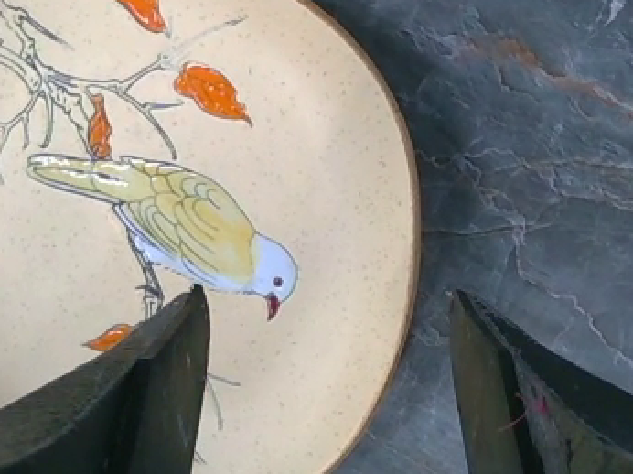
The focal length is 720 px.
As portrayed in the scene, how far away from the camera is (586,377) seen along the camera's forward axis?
0.099 metres

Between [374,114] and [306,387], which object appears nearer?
[374,114]

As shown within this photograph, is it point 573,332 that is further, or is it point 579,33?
point 573,332

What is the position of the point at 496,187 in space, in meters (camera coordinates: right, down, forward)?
(0.057, -0.016, 0.224)

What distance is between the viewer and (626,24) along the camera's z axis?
0.202 m

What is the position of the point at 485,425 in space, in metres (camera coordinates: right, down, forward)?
(0.028, 0.031, 0.116)

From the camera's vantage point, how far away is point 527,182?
221 mm

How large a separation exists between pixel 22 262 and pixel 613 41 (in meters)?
0.214

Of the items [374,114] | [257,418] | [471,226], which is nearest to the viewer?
[374,114]

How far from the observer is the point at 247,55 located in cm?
21.9

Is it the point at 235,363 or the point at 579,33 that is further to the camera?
the point at 235,363

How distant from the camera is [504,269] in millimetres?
230

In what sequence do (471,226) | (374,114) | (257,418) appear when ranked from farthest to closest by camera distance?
1. (257,418)
2. (471,226)
3. (374,114)

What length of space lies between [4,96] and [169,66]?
0.209ft

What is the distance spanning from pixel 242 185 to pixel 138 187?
0.039 metres

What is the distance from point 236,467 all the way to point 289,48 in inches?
5.68

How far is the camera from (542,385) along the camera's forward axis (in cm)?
9.5

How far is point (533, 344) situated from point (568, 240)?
11.8 cm

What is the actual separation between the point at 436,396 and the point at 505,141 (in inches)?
3.57

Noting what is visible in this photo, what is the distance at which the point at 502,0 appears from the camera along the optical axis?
0.209 meters

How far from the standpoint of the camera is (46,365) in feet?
0.894

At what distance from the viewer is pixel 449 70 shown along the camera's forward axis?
218 millimetres

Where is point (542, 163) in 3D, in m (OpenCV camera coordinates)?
(0.070, -0.023, 0.218)
